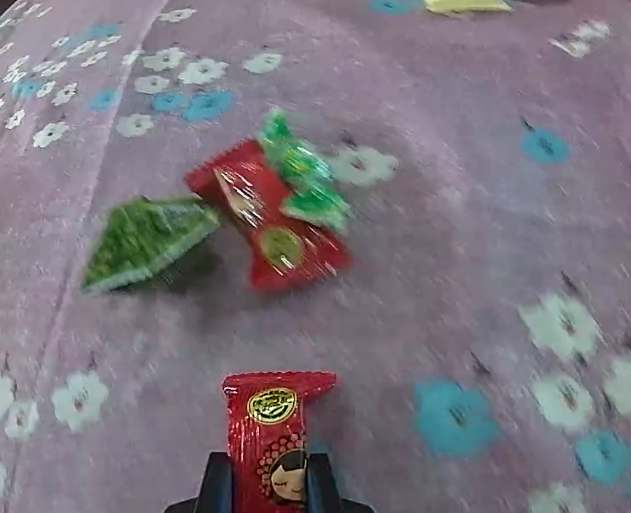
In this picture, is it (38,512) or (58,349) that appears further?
(58,349)

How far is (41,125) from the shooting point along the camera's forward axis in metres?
0.243

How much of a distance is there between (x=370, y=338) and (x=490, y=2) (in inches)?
8.83

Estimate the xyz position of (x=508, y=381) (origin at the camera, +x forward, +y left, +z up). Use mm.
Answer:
(123, -59, -35)

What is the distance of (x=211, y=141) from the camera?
0.198 meters

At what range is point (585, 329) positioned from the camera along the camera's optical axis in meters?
0.127

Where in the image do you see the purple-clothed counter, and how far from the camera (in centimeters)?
[493, 222], 15.2 centimeters

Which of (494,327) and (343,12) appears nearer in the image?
(494,327)

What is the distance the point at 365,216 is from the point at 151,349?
90 millimetres

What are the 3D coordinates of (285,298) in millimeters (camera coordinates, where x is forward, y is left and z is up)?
(149, 10, -14)

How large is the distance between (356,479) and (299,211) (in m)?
0.085

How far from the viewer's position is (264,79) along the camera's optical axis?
0.712 ft

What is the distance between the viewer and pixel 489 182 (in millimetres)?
162

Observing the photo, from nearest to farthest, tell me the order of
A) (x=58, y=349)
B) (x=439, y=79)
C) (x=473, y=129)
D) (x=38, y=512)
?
(x=38, y=512) → (x=58, y=349) → (x=473, y=129) → (x=439, y=79)

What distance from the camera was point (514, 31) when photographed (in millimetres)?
217

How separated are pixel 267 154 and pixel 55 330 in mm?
109

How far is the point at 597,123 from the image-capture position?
0.562 ft

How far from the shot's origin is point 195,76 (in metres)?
0.229
